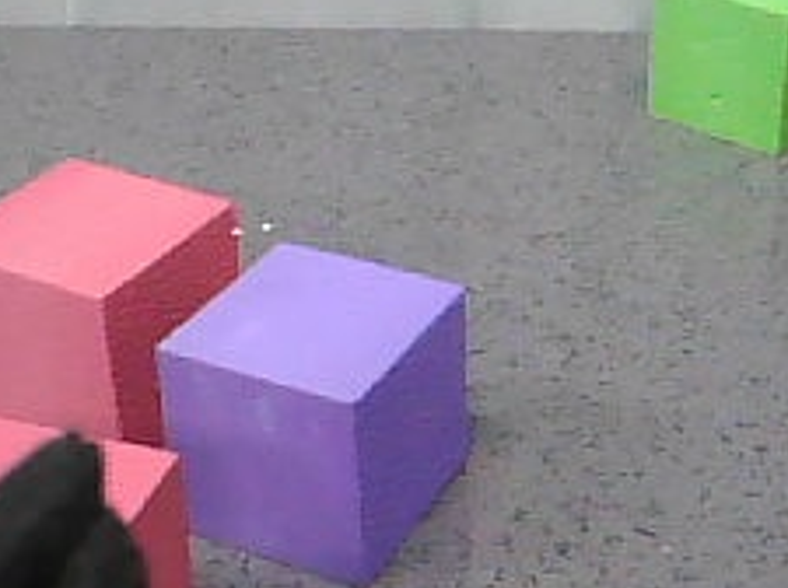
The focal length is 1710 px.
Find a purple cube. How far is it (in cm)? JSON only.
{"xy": [313, 383], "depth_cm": 43.1}
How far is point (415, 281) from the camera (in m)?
0.472
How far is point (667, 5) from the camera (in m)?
0.673
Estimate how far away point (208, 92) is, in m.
0.720
